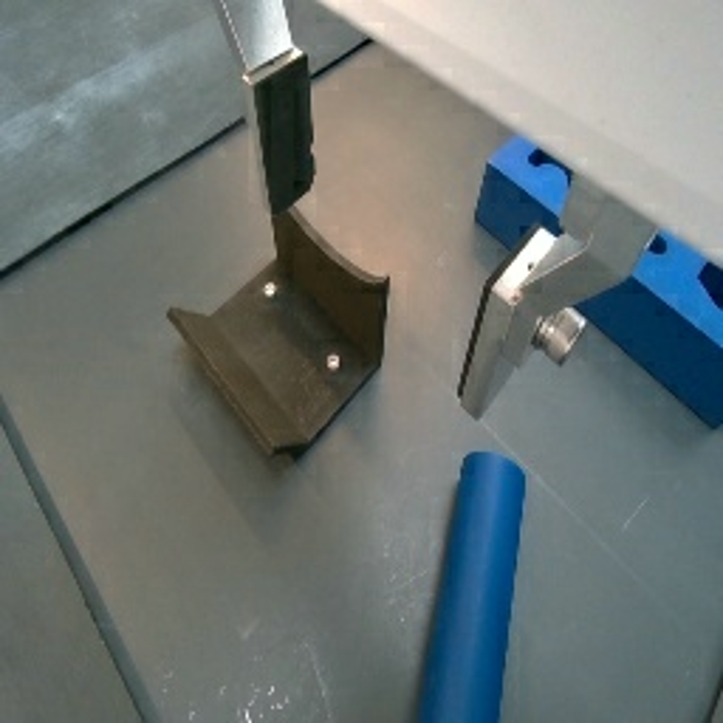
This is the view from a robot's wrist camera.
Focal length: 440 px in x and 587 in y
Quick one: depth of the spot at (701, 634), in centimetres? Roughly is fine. Estimated at 26cm.
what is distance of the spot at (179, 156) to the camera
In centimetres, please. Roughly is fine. 44cm from the camera.
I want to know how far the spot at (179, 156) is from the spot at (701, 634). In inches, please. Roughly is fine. Somewhere around 20in.
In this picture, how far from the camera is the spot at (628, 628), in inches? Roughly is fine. I'd say 10in.
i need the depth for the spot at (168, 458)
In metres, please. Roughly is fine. The spot at (168, 458) sits about 0.31m away.
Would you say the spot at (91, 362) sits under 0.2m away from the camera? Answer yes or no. No.
